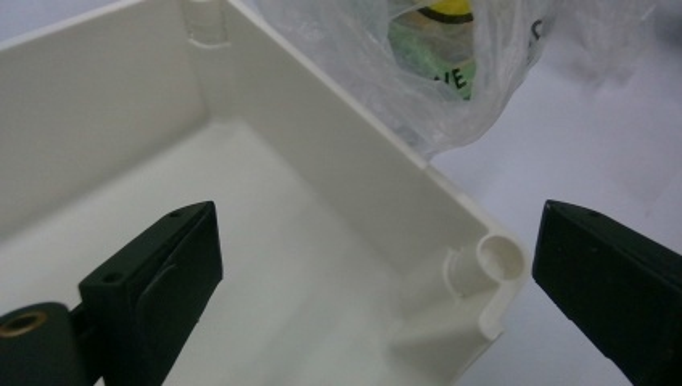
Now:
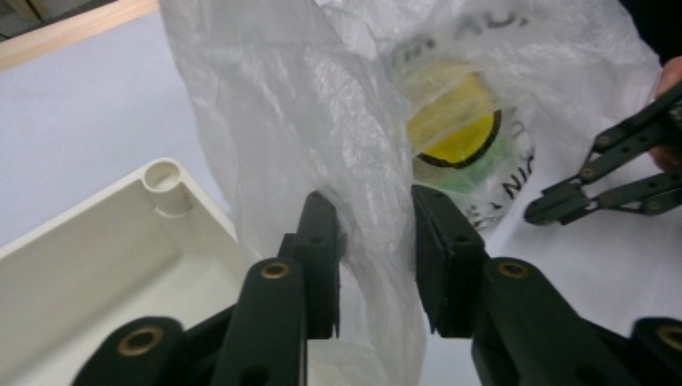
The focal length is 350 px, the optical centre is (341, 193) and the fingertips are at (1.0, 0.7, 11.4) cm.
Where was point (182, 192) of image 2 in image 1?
[220, 11]
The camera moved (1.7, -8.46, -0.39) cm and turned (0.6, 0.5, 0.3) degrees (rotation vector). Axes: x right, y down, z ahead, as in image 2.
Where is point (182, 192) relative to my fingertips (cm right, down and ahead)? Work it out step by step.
Same point in image 1: (220, 11)
Lens distortion: small
Corrected for the turn = (220, 11) rotated by (-0.6, -0.5, -0.3) degrees = (216, 16)
Parallax in y = 16 - 192 = -176 px
Pixels from centre = 16 - 193 = -177 px
Depth = (focal length × move down - pixels from centre × move ahead) / parallax = (350 × (-8.46) - (-177) × (-0.39)) / (-176) = (-2961 - 69.03) / (-176) = -3030.03 / (-176) = 17.2 cm
Right of the camera = (x - centre x) × depth / focal length = (182 - 341) × 17.2 / 350 = -7.8 cm
Down from the camera = (y - centre y) × depth / focal length = (192 - 193) × 17.2 / 350 = 0.0 cm
Offset = (right, down, depth) - fingertips = (-7.8, 0.0, 17.2) - (1.0, 0.7, 11.4) = (-8.8, -0.7, 5.8) cm
Between the fingers? no
